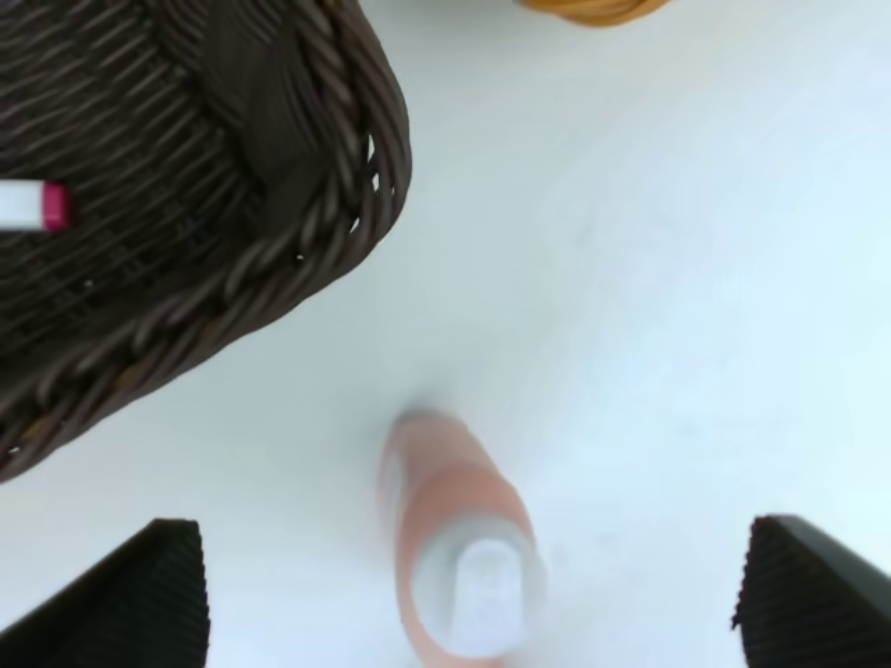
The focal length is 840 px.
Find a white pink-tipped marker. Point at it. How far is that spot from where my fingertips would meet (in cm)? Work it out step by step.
Where the fingertips would meet: pixel (476, 545), depth ~ 12.4 cm
White pink-tipped marker: pixel (35, 205), depth ~ 24.0 cm
Forward = object depth - fingertip depth = 24.0 - 12.4 = 11.6 cm
Right of the fingertips ~ -12.1 cm
Down from the fingertips ~ -6.8 cm
Distance = sqrt(forward**2 + right**2 + down**2) = sqrt(11.6**2 + (-12.1)**2 + (-6.8)**2) = 18.1 cm
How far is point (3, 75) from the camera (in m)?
0.246
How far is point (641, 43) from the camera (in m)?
0.278
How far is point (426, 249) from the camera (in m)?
0.269
